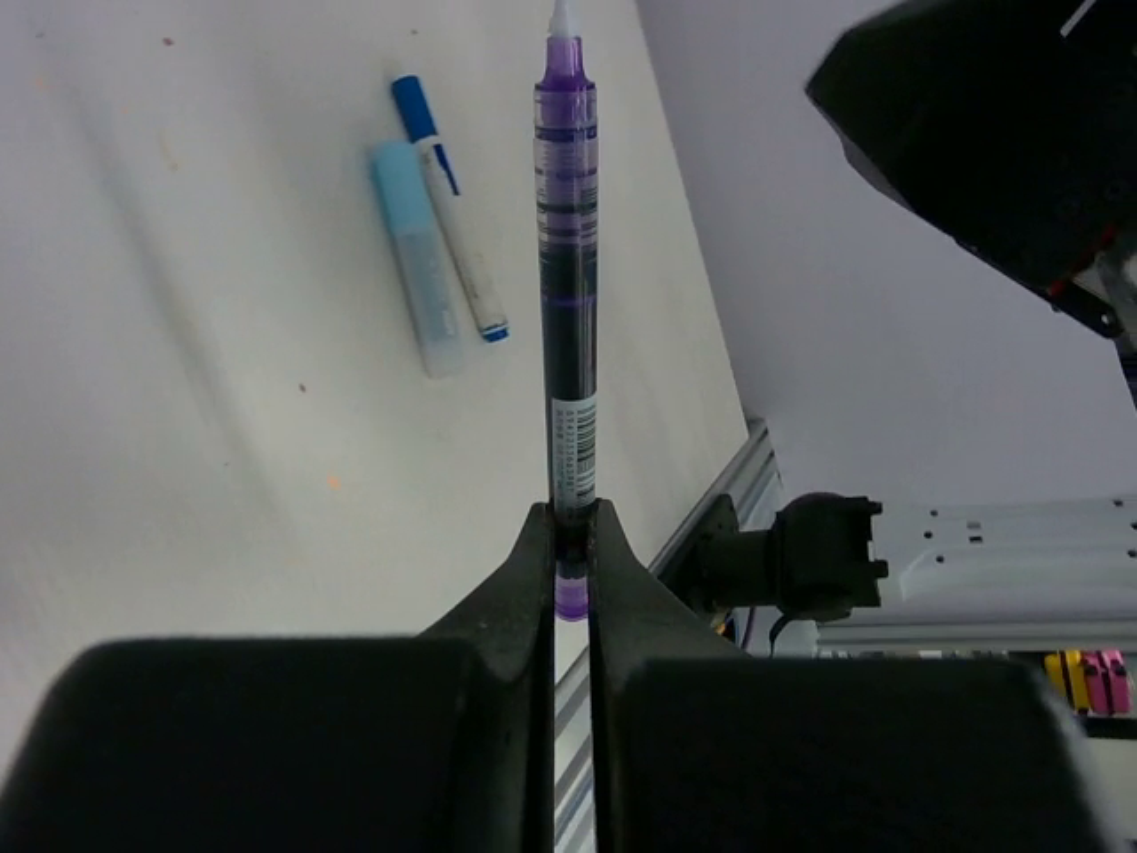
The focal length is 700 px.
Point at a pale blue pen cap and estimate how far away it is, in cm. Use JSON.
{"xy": [397, 173], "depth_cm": 33.8}
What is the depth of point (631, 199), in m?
0.618
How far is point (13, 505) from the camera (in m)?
0.196
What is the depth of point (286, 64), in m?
0.306
